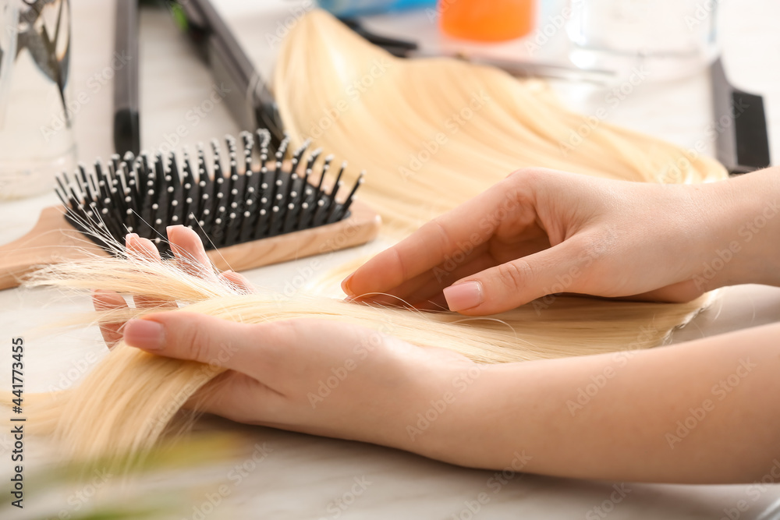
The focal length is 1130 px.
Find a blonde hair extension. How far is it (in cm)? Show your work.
Position in the image: (164, 381)
Endpoints: (29, 405), (698, 306)
Apparent span = sqrt((698 - 29)**2 + (405 - 306)**2) = 676 px
Physical span ~ 30.0 cm
Depth = focal length * physical span / apparent span = 1130 * 30.0 / 676 = 50.1 cm
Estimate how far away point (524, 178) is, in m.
0.533
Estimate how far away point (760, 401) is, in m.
0.427
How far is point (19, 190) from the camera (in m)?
0.651
